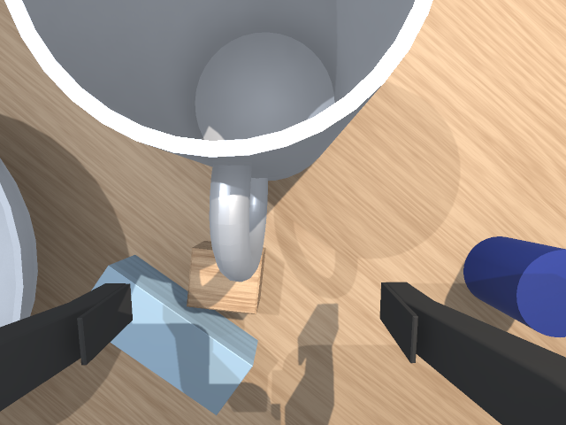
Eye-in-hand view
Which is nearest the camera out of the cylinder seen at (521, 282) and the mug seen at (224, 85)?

The cylinder.

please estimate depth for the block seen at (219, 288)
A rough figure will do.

0.15m.

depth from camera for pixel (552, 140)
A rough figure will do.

0.16m.

